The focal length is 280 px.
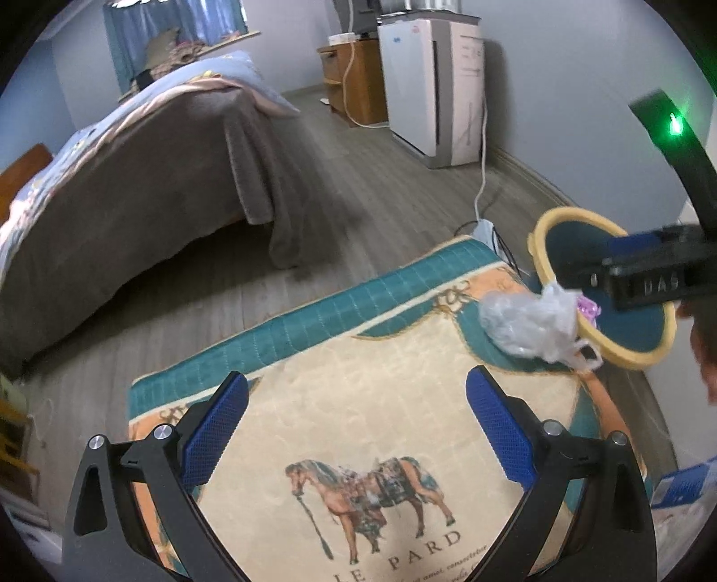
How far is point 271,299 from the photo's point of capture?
62.8 cm

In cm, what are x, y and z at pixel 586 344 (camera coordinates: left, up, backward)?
(-20.9, -4.5, -18.6)

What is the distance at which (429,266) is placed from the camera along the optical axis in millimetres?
301

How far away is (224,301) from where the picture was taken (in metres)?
0.644

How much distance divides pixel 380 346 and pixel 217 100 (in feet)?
1.813

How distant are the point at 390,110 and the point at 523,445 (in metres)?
1.280

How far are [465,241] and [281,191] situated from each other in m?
0.443

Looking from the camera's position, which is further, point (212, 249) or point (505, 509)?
point (212, 249)

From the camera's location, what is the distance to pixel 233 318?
1.991ft

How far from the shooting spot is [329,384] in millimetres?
247

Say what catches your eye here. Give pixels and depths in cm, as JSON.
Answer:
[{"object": "white appliance", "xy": [430, 85], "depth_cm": 66.4}, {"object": "brown cover", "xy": [134, 179], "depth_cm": 42.6}, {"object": "bin", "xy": [544, 251], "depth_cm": 26.5}]

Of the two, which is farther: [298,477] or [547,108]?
[547,108]

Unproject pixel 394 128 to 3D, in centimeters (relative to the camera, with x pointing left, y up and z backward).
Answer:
(-15.7, 73.8, -104.8)

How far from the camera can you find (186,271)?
0.741 m

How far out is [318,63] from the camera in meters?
2.125

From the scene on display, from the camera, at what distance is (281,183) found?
2.019 ft

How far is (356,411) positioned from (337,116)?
1784 millimetres

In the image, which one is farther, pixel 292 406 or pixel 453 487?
pixel 292 406
